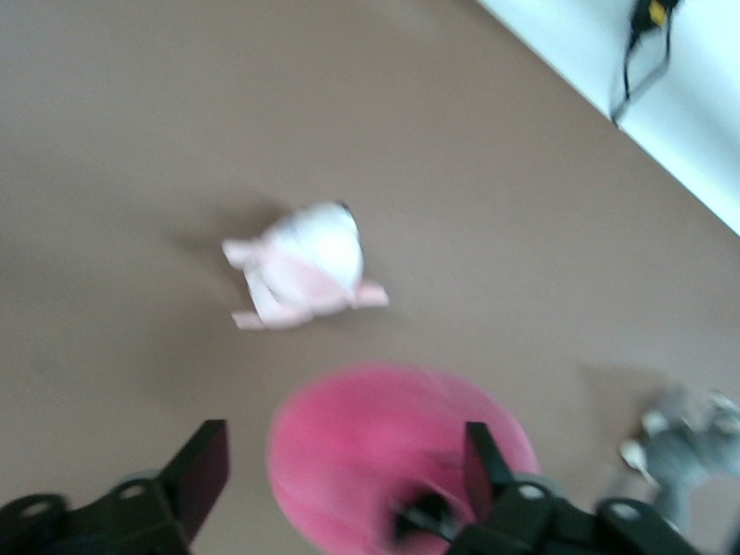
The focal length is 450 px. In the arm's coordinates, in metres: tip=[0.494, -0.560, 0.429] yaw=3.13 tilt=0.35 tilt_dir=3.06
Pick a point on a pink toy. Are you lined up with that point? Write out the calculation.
Pink toy: pixel (368, 438)
Where the gripper would land: (342, 446)
Error right in the picture ≈ 0.009 m
Error up in the picture ≈ 0.002 m
Picture right, in the arm's axes = (cos(yaw), sin(yaw)) = (cos(3.13), sin(3.13)) = (-1.000, 0.012)
Picture up, in the arm's axes = (-sin(yaw), cos(yaw)) = (-0.012, -1.000)
Move = error right · picture right + error up · picture up = 0.009 · (-1.000, 0.012) + 0.002 · (-0.012, -1.000) = (-0.009, -0.002) m
Target = tip + move = (0.494, -0.560) + (-0.009, -0.002) = (0.485, -0.562) m
Distance to move = √((-0.009)² + (-0.002)²) = 0.009 m
Lined up (within 0.02 m)? 0.009 < 0.02, so yes
